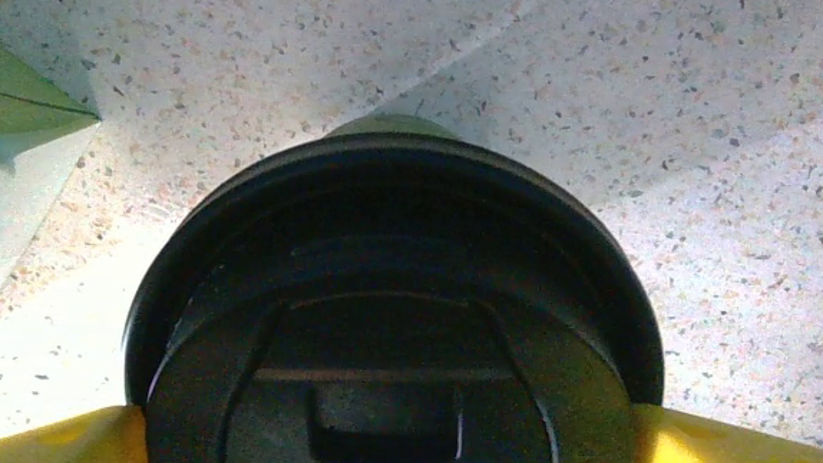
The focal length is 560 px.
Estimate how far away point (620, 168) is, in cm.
18.6
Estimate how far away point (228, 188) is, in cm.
8.6
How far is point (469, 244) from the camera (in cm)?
7.6
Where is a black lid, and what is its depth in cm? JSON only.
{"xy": [392, 341], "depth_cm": 7.5}
